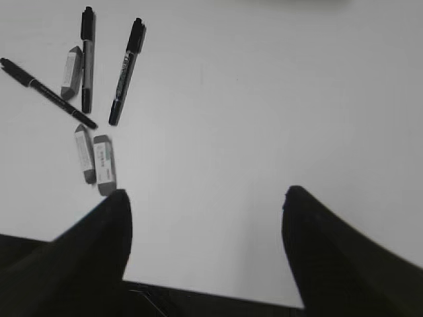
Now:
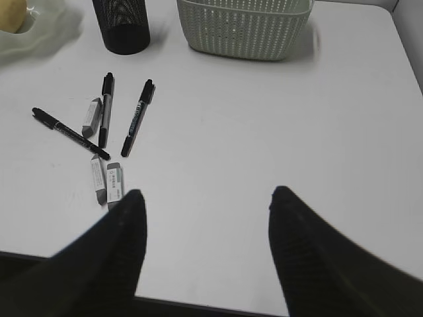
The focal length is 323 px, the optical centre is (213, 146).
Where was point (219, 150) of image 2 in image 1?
[221, 119]
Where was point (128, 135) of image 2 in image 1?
[115, 99]
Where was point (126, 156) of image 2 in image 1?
[115, 124]
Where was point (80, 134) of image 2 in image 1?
[60, 96]
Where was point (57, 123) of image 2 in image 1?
[31, 80]
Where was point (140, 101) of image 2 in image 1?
[127, 51]
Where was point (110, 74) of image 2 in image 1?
[89, 8]
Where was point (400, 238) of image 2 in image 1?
[408, 228]
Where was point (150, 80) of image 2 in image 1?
[139, 20]
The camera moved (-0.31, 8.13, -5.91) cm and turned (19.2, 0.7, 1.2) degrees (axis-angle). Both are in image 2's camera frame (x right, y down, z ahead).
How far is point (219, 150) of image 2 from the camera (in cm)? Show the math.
Same point in image 1: (221, 119)
Lens distortion: small
Without the rotation = (221, 119) rotated by (-19.2, -0.7, -1.2) degrees = (218, 229)
Shift in y = 229 - 150 = 79 px
Pixels from centre = 229 - 146 = 83 px
Depth = (focal length * move down - pixels from centre * move ahead) / shift = (323 * 8.13 - 83 * (-5.91)) / 79 = (2625.99 - (-490.53)) / 79 = 3116.52 / 79 = 39.4 cm
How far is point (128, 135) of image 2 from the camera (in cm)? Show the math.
Same point in image 1: (115, 99)
Lens distortion: small
Without the rotation = (115, 99) rotated by (-19.2, -0.7, -1.2) degrees = (110, 211)
Shift in y = 211 - 135 = 76 px
Pixels from centre = 211 - 146 = 65 px
Depth = (focal length * move down - pixels from centre * move ahead) / shift = (323 * 8.13 - 65 * (-5.91)) / 76 = (2625.99 - (-384.15)) / 76 = 3010.14 / 76 = 39.6 cm
